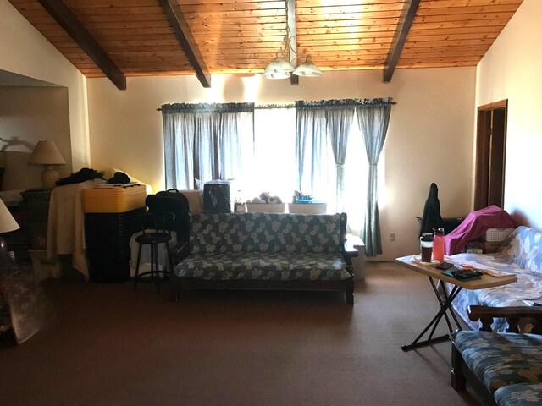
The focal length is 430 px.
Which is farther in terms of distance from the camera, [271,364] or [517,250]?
[517,250]

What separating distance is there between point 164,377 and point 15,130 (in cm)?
419

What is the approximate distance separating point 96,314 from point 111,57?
3.16 metres

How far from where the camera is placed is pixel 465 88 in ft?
17.8

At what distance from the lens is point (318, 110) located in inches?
218

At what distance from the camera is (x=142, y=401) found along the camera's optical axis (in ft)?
8.46

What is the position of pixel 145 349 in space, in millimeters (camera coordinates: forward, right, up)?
(3250, -941, -1099)

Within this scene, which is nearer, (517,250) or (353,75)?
(517,250)

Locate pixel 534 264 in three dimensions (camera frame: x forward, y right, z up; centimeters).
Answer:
(360, 219, -51)

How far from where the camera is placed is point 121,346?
10.9 feet

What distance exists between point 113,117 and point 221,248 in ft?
8.34

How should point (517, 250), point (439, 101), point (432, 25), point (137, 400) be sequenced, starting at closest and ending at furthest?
point (137, 400)
point (517, 250)
point (432, 25)
point (439, 101)

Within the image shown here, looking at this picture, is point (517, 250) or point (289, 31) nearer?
point (517, 250)

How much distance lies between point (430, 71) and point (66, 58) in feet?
14.9

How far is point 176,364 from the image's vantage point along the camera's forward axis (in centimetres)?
302

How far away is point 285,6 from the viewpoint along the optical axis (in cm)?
441

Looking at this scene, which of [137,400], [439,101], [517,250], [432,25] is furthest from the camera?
[439,101]

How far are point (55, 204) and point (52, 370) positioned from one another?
8.30ft

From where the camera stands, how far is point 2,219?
128 inches

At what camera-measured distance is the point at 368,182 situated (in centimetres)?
551

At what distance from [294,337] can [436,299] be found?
5.43 ft

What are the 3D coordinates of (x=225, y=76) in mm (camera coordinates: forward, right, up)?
(5680, -592, 1655)

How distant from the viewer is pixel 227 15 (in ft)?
15.0
